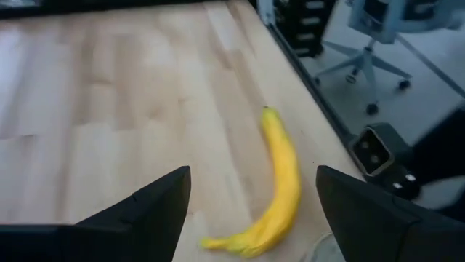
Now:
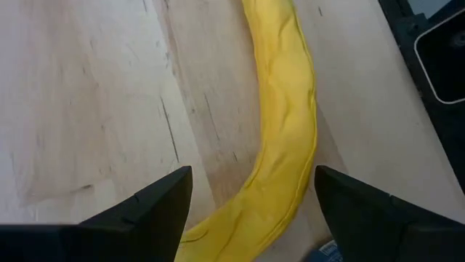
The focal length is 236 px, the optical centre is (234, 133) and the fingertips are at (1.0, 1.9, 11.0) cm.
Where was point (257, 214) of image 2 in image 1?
[273, 219]
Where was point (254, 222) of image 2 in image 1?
[272, 222]
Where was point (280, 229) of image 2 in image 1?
[283, 226]
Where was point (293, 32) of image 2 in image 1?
[287, 143]
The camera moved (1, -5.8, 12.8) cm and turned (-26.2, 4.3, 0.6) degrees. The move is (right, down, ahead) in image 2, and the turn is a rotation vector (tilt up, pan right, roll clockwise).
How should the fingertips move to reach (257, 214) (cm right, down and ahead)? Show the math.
Match in image 1: (273, 219)
Lens distortion: small
Without the rotation = (273, 219) rotated by (26.2, -4.3, -0.6) degrees = (253, 107)
Parallax in y = 107 - 214 = -107 px
Pixels from centre = 107 - 133 = -26 px
Depth = (focal length * move down - pixels from centre * move ahead) / parallax = (236 * (-5.8) - (-26) * 12.8) / (-107) = (-1368.8 - (-332.8)) / (-107) = -1036 / (-107) = 9.7 cm
Right of the camera = (x - centre x) * depth / focal length = (257 - 234) * 9.7 / 236 = 0.9 cm
Down from the camera = (y - centre y) * depth / focal length = (214 - 133) * 9.7 / 236 = 3.3 cm
Offset = (right, down, depth) - fingertips = (0.9, 3.3, 9.7) - (1.0, 1.9, 11.0) = (-0.1, 1.4, -1.3) cm
Would the fingertips close on that exact spot? yes
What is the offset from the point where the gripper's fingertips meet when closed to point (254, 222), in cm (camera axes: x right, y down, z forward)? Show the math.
Match in image 1: (272, 222)
Lens distortion: small
Without the rotation = (272, 222) rotated by (26.2, -4.3, -0.6) degrees = (252, 110)
Parallax in y = 110 - 222 = -112 px
Pixels from centre = 110 - 133 = -23 px
Depth = (focal length * move down - pixels from centre * move ahead) / parallax = (236 * (-5.8) - (-23) * 12.8) / (-112) = (-1368.8 - (-294.4)) / (-112) = -1074.4 / (-112) = 9.6 cm
Right of the camera = (x - centre x) * depth / focal length = (254 - 234) * 9.6 / 236 = 0.8 cm
Down from the camera = (y - centre y) * depth / focal length = (222 - 133) * 9.6 / 236 = 3.6 cm
Offset = (right, down, depth) - fingertips = (0.8, 3.6, 9.6) - (1.0, 1.9, 11.0) = (-0.2, 1.7, -1.4) cm
Would the fingertips close on that exact spot? maybe
